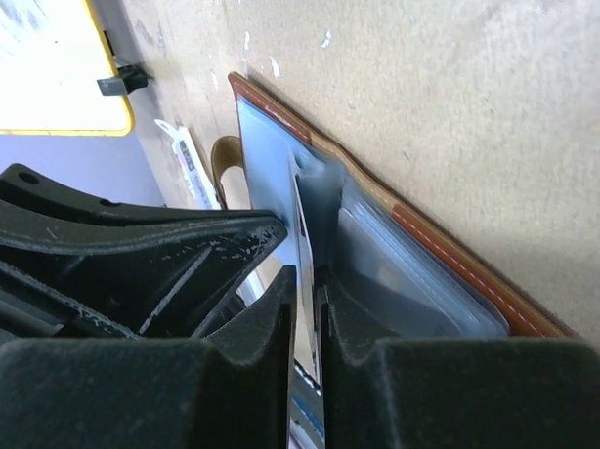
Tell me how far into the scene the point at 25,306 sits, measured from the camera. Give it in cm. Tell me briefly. The point at 25,306 sits about 14.0 cm away.
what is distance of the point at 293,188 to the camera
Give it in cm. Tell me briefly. Estimated at 15.1 cm.
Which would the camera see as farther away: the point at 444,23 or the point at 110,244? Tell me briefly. I think the point at 110,244.
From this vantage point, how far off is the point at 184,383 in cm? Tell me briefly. 3.3 cm or so.
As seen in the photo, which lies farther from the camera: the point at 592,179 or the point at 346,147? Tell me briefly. I'd go with the point at 346,147.
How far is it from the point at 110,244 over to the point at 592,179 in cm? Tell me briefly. I get 15.2 cm.
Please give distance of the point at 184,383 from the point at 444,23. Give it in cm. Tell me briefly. That's roughly 8.3 cm.
